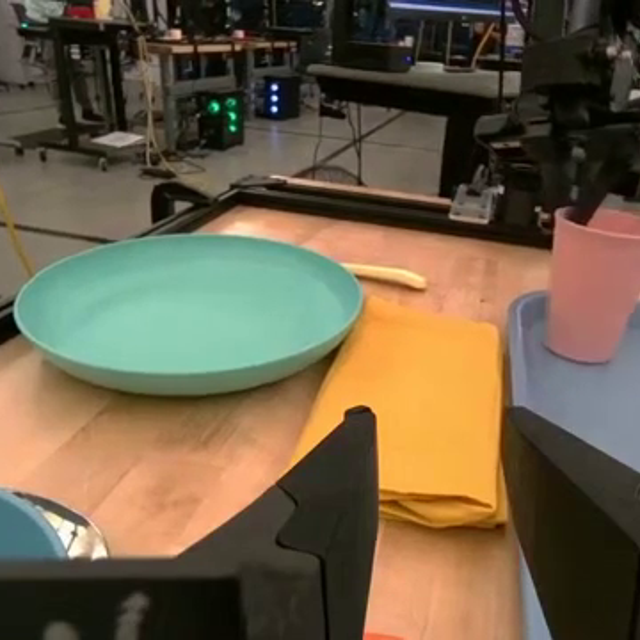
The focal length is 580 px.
Input: Does the cup at [603, 255] lie left or right of the jaws? Return JSON.
Output: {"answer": "right"}
Input: What is the depth gap between the gripper fingertips and the cup at [603, 255], along the approach direction only (centimeters)? Return JSON.
Output: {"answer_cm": 29.4}
